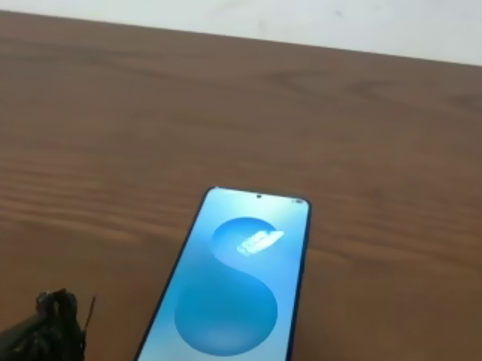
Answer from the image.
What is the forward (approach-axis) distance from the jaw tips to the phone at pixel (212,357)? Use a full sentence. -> Along the tool axis, the phone at pixel (212,357) sits beyond the tool tip by 0.101 meters.
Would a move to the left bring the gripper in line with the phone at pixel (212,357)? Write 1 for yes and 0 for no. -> 1
